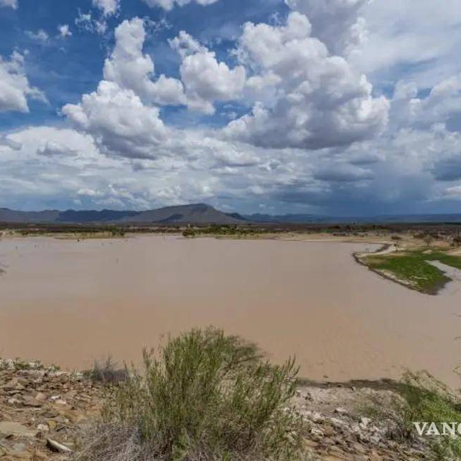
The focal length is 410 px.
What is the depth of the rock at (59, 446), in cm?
445.3
